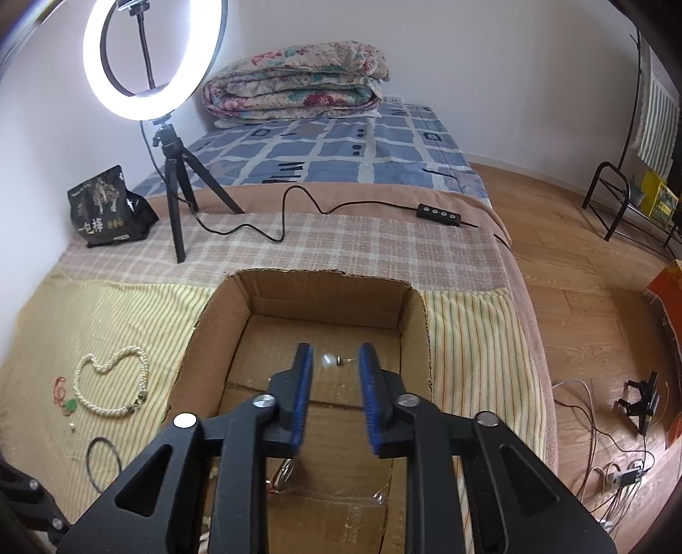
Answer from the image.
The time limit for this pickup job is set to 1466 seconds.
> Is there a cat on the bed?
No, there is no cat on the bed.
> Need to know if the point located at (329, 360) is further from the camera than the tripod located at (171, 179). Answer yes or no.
No
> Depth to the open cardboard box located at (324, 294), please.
23 cm
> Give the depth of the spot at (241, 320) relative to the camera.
24 cm
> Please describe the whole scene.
A two-fingered gripper reaches over a bed covered with several patterned cloths, where an open container sits with a few small items inside. A lit lamp on a stand, a dark pouch and some jewelry are also on the bed, with a folded quilt at the far end. To the right is a wooden floor with cables and a small black rack.
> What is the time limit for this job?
1466 seconds
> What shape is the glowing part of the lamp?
It is a ring.
